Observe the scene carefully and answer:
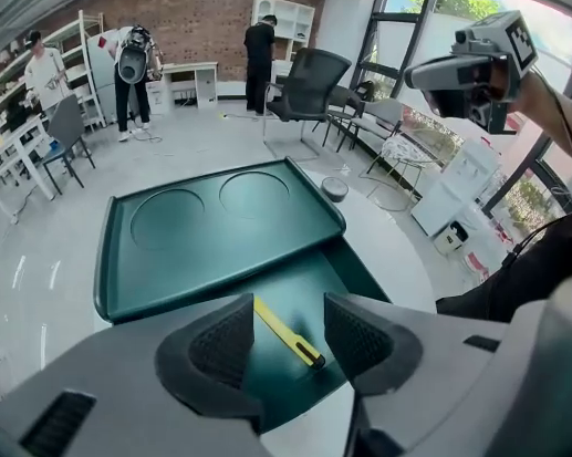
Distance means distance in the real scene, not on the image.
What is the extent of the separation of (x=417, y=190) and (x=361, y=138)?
1.159 m

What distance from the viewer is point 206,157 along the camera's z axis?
4.990ft

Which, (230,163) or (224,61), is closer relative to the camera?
(230,163)

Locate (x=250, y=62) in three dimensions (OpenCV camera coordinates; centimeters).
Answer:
(-57.1, -256.3, 186.0)

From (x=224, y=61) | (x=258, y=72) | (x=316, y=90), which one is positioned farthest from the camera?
(x=224, y=61)

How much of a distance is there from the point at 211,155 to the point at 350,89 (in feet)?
8.865

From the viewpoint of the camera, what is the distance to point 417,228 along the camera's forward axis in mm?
1366

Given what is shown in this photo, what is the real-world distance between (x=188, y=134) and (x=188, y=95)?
1.744 metres

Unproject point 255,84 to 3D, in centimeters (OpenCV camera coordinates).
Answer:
(-52.0, -232.4, 213.6)

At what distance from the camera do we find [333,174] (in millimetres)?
1658

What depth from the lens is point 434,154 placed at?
4.931 ft

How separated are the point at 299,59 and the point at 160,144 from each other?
1.773m

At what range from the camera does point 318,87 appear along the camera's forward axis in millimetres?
1156

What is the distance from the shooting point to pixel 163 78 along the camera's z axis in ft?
5.668

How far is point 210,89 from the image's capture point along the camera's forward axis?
2.254 metres

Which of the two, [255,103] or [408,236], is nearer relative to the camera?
[408,236]

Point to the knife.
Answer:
(288, 336)

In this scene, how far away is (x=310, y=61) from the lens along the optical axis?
882 millimetres
